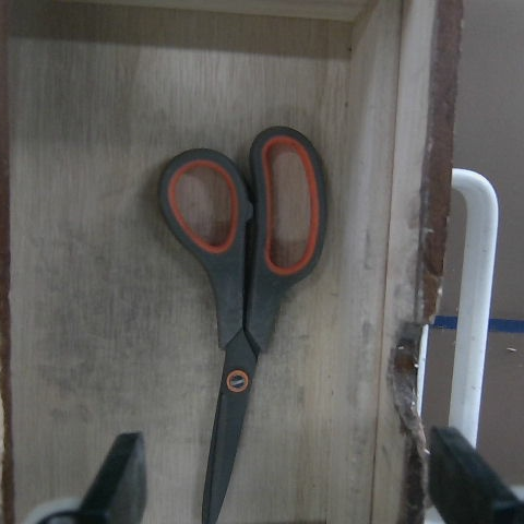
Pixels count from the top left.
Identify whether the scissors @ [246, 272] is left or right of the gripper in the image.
left
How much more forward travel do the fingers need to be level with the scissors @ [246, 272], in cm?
8.1
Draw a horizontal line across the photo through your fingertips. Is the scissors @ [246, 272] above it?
yes
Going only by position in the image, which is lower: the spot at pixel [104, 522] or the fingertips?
the spot at pixel [104, 522]
